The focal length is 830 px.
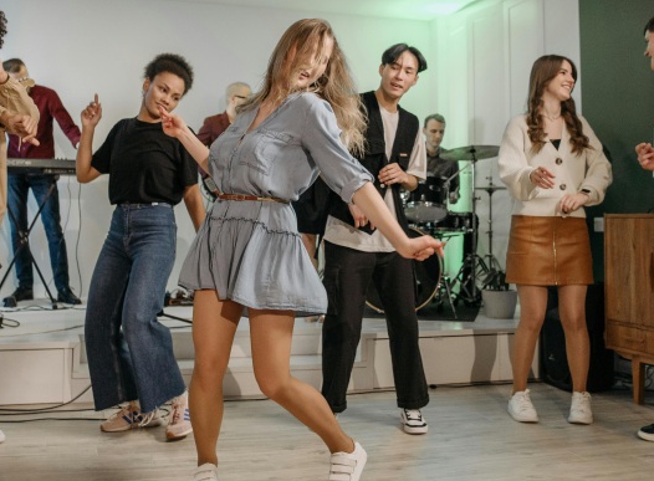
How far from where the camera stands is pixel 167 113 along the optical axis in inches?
104

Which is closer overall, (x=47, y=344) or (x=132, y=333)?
(x=132, y=333)

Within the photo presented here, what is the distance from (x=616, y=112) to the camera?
17.2ft

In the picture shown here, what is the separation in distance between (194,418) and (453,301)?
394 cm

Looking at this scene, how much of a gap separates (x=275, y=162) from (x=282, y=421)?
165cm

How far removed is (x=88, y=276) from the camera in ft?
22.6

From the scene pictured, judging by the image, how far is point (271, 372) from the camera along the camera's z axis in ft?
7.44

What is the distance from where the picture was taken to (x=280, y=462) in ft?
9.63

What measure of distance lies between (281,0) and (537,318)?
4.22 meters

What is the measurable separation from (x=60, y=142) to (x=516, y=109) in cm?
366

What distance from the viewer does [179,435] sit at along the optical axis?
3.22 meters

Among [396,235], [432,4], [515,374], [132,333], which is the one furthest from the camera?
[432,4]

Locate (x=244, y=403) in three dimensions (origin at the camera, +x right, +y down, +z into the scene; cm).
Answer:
(-39, 78, 399)

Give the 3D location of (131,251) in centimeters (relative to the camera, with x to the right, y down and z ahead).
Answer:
(-75, 4, 319)

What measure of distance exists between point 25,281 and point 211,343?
4.36 meters

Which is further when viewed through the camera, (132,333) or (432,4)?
(432,4)

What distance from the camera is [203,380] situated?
230 cm

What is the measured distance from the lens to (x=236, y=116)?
2452 mm

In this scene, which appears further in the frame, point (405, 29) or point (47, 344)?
point (405, 29)

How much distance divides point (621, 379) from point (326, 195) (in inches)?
90.3

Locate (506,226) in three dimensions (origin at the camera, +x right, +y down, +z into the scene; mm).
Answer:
(1382, -106, 6414)

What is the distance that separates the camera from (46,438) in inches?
129

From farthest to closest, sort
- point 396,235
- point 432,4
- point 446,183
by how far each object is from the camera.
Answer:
point 432,4
point 446,183
point 396,235
